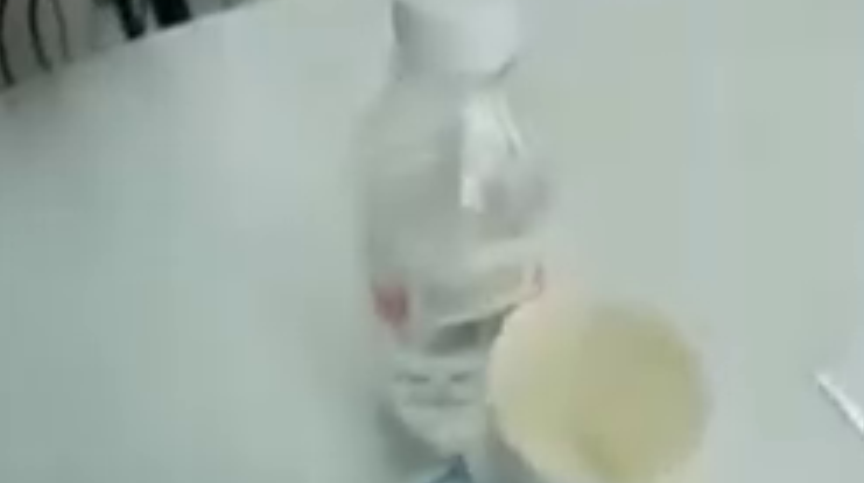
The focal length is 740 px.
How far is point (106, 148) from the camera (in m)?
0.44
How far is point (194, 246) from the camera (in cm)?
37.2
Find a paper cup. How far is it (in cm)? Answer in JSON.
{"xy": [596, 386], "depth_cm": 21.0}
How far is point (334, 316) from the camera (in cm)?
33.6
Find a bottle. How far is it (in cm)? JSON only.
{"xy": [449, 169], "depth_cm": 19.2}
